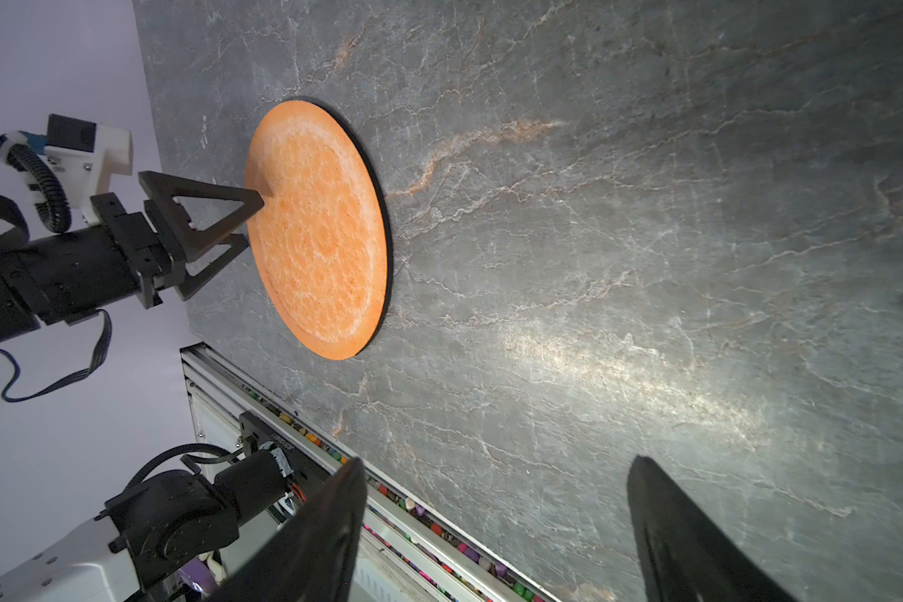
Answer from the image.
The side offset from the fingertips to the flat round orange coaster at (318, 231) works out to 16 centimeters to the left.
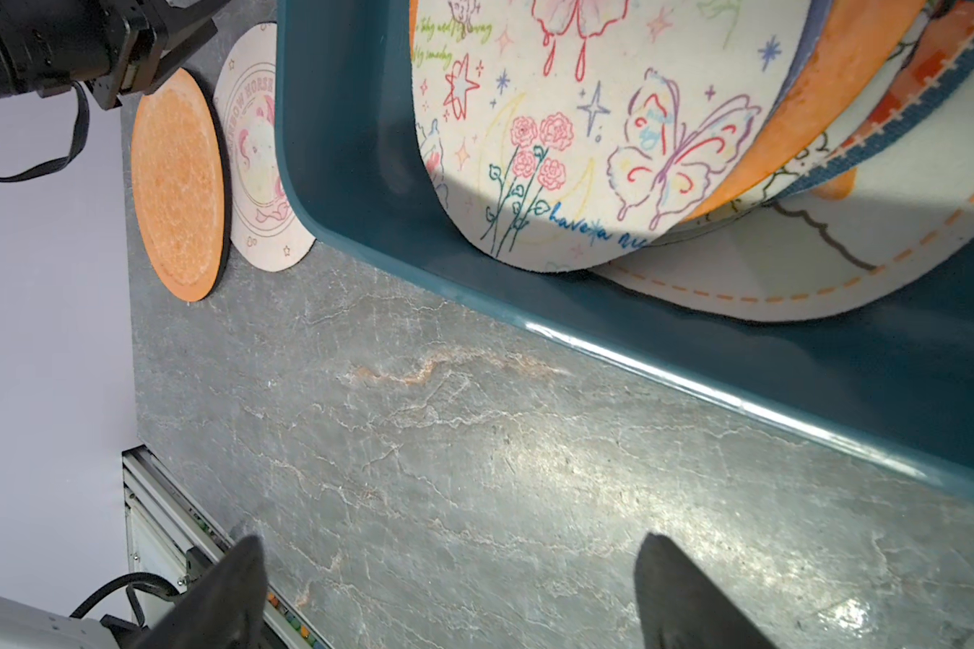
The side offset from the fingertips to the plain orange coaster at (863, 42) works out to 12 centimeters to the right.
